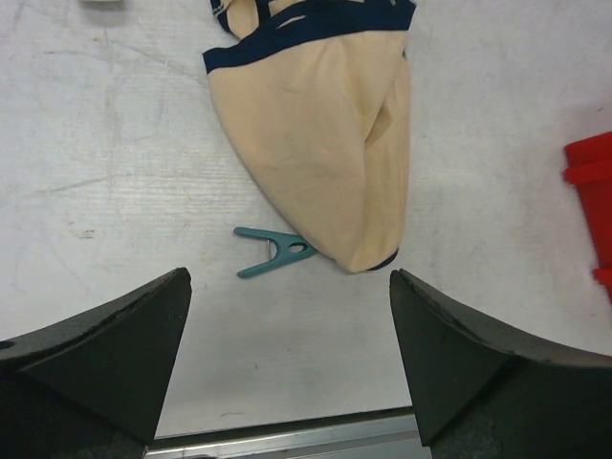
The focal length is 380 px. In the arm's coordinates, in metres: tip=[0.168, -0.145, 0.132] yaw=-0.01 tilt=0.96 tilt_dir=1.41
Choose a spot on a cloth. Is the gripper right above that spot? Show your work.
Cloth: at (311, 91)
Where the gripper would land: (264, 268)
Offset right in the picture ≈ 0.024 m
Offset up in the picture ≈ 0.112 m
Picture right, in the arm's axes = (cos(yaw), sin(yaw)) = (cos(-0.01), sin(-0.01)) = (1.000, -0.010)
Picture up, in the arm's axes = (-sin(yaw), cos(yaw)) = (0.010, 1.000)
Move = offset right · picture right + offset up · picture up = 0.024 · (1.000, -0.010) + 0.112 · (0.010, 1.000) = (0.025, 0.112) m
New position = tip + move = (0.168, -0.145) + (0.025, 0.112) = (0.193, -0.033) m
Distance to move = √(0.025² + 0.112²) = 0.115 m
Lined up (within 0.02 m)? 0.115 ≥ 0.02, so no
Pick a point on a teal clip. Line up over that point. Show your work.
Teal clip: at (294, 249)
Where the gripper would land: (264, 268)
Offset right in the picture ≈ 0.021 m
Offset up in the picture ≈ 0.014 m
Picture right, in the arm's axes = (cos(yaw), sin(yaw)) = (cos(-0.01), sin(-0.01)) = (1.000, -0.010)
Picture up, in the arm's axes = (-sin(yaw), cos(yaw)) = (0.010, 1.000)
Move = offset right · picture right + offset up · picture up = 0.021 · (1.000, -0.010) + 0.014 · (0.010, 1.000) = (0.021, 0.014) m
New position = tip + move = (0.168, -0.145) + (0.021, 0.014) = (0.189, -0.131) m
Distance to move = √(0.021² + 0.014²) = 0.025 m
Already lined up (within 0.02 m)? 0.025 ≥ 0.02, so no
